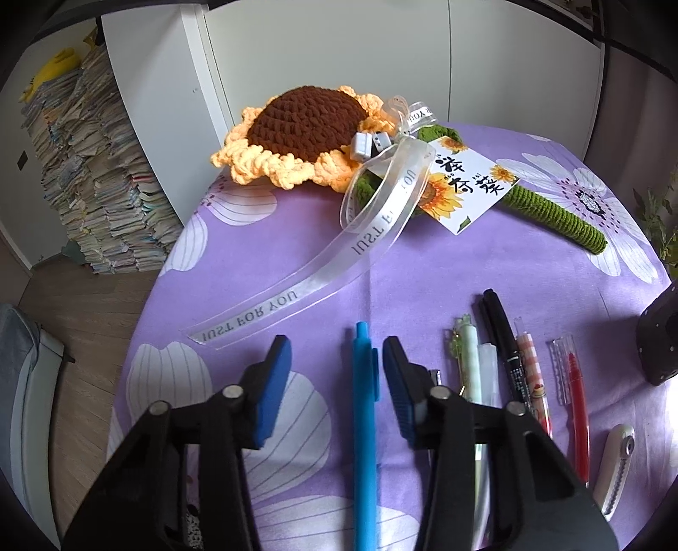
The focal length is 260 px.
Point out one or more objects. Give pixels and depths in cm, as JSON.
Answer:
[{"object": "purple desk", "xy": [423, 263], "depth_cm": 17.0}, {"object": "blue pen", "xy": [364, 424], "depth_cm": 10.5}]

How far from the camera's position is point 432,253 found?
0.175m

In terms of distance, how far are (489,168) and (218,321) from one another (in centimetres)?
24.7

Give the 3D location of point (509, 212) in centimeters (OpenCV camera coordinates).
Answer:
(15.3, -5.9, 19.5)

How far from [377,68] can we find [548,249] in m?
0.503

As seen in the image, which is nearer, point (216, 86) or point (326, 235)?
point (326, 235)

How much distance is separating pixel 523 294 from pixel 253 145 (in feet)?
0.842

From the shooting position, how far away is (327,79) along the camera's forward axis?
44.5cm

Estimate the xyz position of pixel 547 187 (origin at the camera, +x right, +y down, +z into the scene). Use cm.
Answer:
(24.2, -10.5, 21.9)

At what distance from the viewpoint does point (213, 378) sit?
13.2 centimetres

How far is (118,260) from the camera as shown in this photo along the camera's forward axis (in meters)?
0.907

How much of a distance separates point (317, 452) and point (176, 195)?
730 millimetres

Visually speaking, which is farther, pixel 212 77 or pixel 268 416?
pixel 212 77

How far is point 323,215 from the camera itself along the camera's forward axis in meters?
0.213

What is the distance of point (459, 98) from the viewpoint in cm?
45.9

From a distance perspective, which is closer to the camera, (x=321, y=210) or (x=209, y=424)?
(x=209, y=424)

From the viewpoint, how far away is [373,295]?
0.159 metres

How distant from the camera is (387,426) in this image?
0.109 meters
